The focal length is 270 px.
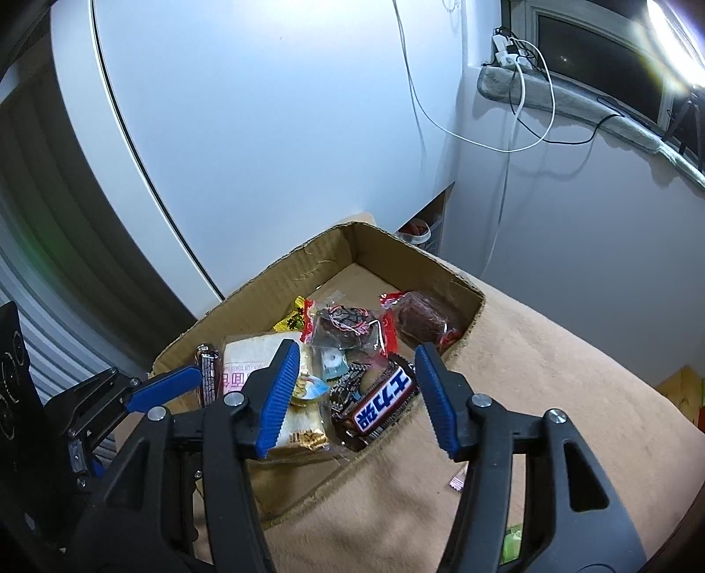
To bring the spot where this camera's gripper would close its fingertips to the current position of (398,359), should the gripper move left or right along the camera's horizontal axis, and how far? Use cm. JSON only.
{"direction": "right", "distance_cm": 3.1}

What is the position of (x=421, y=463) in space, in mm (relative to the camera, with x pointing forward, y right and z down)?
(172, 52, 145)

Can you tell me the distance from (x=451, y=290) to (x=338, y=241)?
0.127 meters

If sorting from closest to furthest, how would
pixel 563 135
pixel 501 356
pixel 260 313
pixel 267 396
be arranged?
pixel 267 396
pixel 501 356
pixel 260 313
pixel 563 135

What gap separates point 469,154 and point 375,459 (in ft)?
2.156

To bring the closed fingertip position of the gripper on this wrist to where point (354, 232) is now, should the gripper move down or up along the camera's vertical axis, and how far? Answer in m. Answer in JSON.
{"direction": "up", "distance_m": 0.086}

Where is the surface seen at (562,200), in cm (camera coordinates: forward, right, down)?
(46.3, 46.8, -17.7)

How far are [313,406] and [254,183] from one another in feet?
0.736

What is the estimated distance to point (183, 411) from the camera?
18.9cm

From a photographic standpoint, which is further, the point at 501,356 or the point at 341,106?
the point at 341,106

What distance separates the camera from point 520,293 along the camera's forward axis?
706 mm

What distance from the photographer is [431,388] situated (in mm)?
89

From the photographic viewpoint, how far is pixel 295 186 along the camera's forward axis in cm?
30.8

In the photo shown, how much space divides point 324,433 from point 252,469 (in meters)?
0.081

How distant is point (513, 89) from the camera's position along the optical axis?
1.248ft

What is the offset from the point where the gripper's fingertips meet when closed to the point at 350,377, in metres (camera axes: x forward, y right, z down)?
(0.084, -0.005, 0.044)

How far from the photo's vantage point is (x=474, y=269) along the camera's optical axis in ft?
2.607

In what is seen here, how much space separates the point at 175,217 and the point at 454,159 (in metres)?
0.617

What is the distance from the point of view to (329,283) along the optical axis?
296 mm

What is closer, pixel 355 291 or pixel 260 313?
pixel 260 313

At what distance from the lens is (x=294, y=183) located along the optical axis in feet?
0.994

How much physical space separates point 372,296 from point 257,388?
0.207 m

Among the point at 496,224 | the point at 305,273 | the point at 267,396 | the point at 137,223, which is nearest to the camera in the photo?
the point at 267,396

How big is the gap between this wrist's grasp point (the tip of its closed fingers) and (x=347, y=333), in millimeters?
90

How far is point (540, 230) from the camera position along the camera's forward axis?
1.808 feet

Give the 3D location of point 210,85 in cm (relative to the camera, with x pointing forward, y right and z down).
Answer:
(16.8, -12.8, -17.1)

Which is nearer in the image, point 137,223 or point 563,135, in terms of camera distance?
point 137,223
